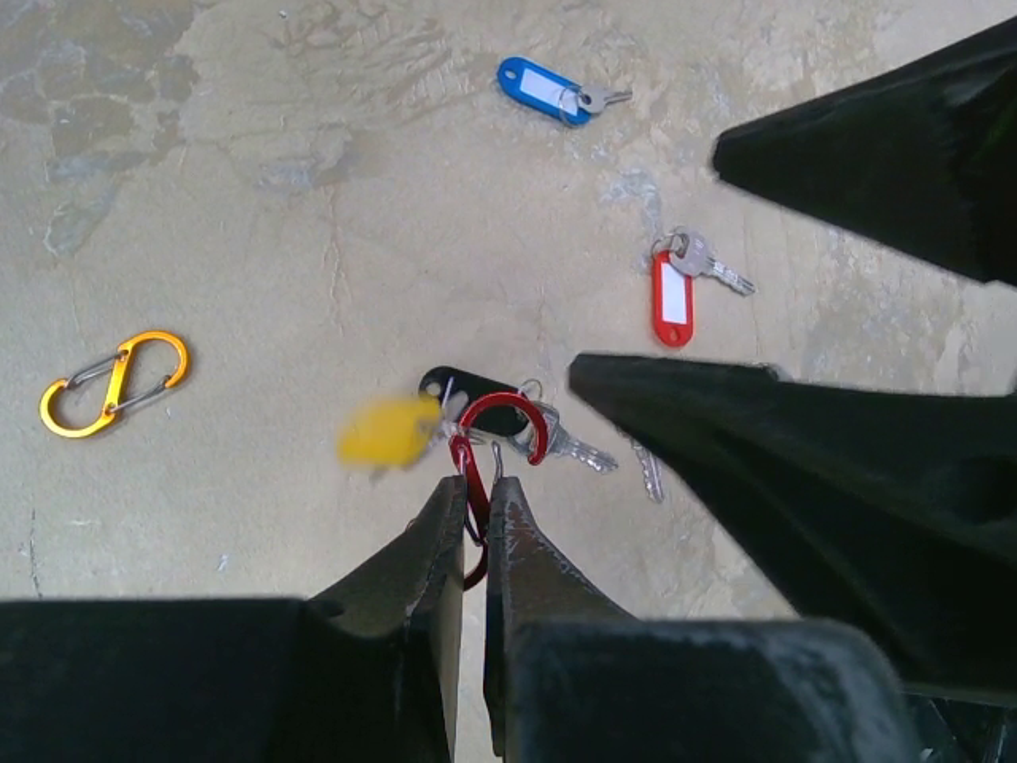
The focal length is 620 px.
Does the yellow-tagged key have a width larger than 3.3 in?
Answer: no
Not the length, the width: how wide is the orange clip near x=118, y=361? Answer in inches.
Answer: 0.8
Distance from the orange clip near x=118, y=361 to the yellow-tagged key near x=390, y=429? Answer in inches.
Answer: 4.0
For this image, determine the depth of the red clip near x=461, y=445. Answer in inches.
Answer: 5.9
